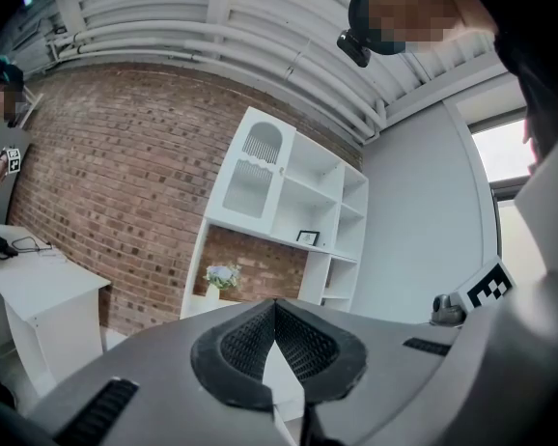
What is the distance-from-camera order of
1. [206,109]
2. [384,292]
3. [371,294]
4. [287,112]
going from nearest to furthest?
[206,109], [384,292], [371,294], [287,112]

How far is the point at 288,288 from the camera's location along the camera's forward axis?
100.8 cm

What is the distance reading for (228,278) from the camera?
650 mm

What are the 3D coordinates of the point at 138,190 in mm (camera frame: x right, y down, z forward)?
(-845, -202, 658)

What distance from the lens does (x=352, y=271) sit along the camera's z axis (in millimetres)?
925

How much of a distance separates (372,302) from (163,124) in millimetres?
2104

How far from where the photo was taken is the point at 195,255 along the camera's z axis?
0.53 metres

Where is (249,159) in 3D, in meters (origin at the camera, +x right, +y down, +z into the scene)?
(-0.136, -0.297, 0.643)

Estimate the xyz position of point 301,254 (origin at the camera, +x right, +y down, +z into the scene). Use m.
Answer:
(0.172, 0.236, 1.079)

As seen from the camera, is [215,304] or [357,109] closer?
[215,304]

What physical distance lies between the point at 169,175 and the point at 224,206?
0.53m

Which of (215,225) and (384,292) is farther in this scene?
(384,292)

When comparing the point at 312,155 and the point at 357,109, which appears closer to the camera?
the point at 312,155

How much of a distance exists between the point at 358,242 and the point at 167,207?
126.9 centimetres

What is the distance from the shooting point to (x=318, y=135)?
128.7 cm

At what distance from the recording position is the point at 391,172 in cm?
118.4

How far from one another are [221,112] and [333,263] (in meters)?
1.47

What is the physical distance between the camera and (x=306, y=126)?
1.24m

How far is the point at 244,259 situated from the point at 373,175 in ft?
4.94

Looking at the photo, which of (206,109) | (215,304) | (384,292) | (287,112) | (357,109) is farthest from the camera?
(357,109)

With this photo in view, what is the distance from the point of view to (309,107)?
1.23 m

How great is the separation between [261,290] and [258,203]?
0.61 m

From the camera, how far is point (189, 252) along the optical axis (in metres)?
0.77
